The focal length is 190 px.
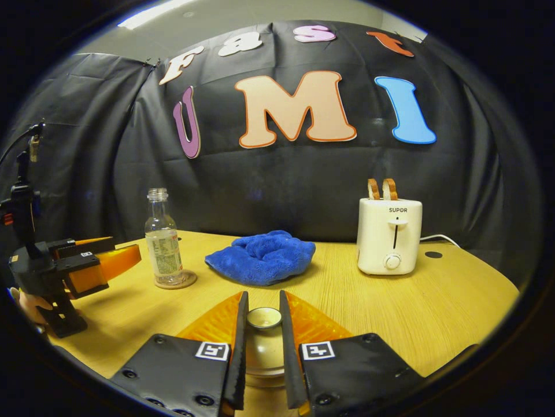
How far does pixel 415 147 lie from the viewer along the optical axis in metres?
0.45

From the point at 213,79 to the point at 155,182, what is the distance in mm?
591

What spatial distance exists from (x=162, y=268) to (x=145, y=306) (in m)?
0.09

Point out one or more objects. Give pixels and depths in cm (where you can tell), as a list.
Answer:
- cream ceramic teacup lid [264, 341]: 8.9 cm
- cream two-slot toaster [389, 236]: 32.5 cm
- crumpled blue towel [261, 257]

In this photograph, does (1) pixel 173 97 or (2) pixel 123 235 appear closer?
(1) pixel 173 97

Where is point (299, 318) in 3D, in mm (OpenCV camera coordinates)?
(15, 78, 98)

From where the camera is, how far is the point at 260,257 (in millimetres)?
395

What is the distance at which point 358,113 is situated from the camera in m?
0.50

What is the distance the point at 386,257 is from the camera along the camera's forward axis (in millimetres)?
325

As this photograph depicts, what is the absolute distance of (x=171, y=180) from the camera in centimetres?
70.2

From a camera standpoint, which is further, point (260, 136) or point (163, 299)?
point (260, 136)

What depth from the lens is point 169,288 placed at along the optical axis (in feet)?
0.91

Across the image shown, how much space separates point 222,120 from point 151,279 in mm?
617

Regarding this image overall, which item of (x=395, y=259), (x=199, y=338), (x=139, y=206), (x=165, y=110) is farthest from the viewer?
(x=139, y=206)

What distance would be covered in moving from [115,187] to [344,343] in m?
1.23

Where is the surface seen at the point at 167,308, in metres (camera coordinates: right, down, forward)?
(-0.170, 0.178, 0.216)

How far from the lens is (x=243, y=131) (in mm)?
592

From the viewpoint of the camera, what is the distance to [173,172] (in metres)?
0.69
